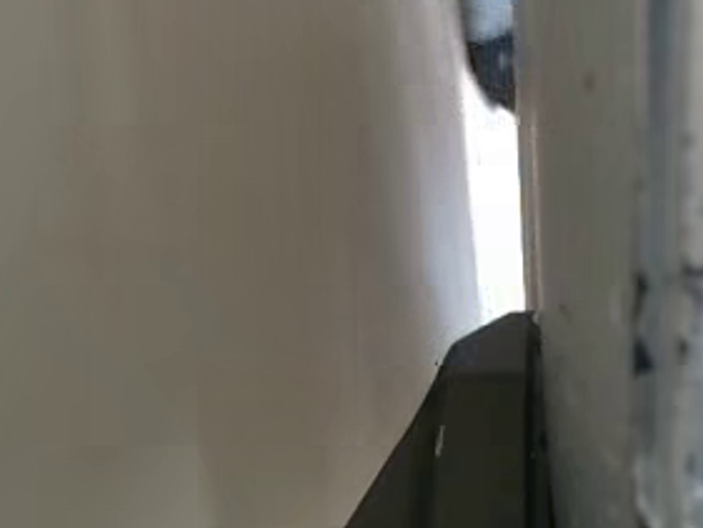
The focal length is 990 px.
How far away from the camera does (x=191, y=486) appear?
0.359ft

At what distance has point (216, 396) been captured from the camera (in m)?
0.115

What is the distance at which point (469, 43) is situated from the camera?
0.230 metres

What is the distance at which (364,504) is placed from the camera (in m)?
0.069

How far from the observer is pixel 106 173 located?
10.6 centimetres

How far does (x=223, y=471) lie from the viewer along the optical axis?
114mm

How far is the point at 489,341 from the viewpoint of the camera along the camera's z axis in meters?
0.085

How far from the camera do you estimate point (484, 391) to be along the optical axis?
0.074m
